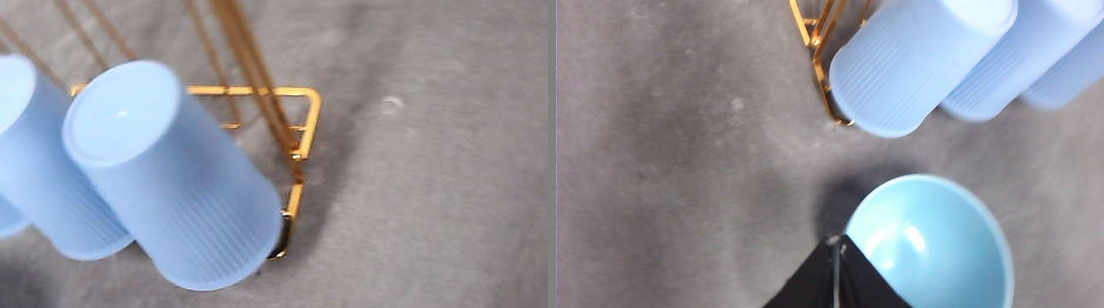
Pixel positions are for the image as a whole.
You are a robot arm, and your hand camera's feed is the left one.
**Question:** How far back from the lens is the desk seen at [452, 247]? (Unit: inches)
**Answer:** 11.7 in.

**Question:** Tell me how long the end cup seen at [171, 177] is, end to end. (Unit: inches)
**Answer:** 5.0 in.

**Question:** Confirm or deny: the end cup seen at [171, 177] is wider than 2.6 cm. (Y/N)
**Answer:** Y.

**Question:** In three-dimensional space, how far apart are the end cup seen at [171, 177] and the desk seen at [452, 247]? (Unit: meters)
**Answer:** 0.170 m.

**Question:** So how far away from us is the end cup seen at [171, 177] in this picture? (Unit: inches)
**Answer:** 8.8 in.

